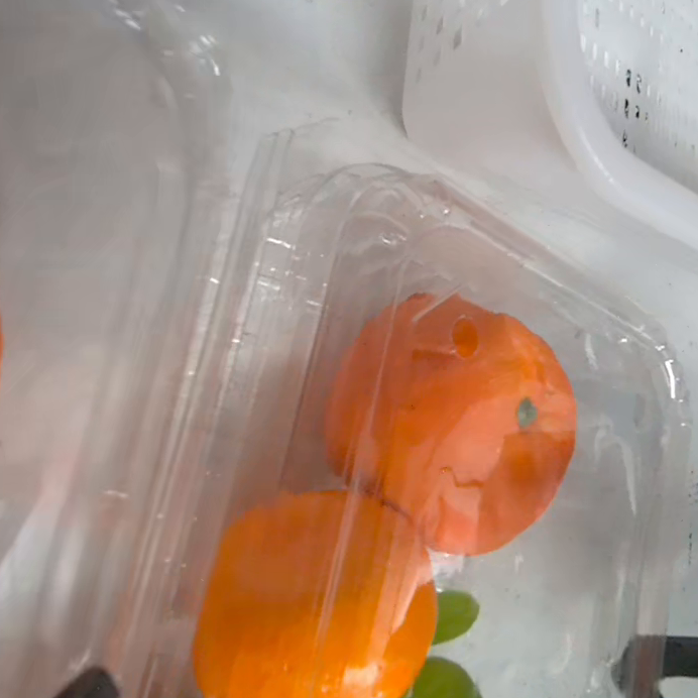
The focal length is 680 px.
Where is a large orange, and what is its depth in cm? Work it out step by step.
Position in the image: (451, 408)
Edge pixels: (389, 502), (526, 327)
Span in pixels = √((526 - 389)² + (502 - 327)²) = 222 px
Real span ≈ 6.0 cm
Depth = focal length × real span / span in pixels = 680 × 6.0 / 222 = 18.4 cm
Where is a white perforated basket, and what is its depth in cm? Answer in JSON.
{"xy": [680, 25], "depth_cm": 39.1}
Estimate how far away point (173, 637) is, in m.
0.188
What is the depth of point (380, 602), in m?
0.164
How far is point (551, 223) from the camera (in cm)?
30.6
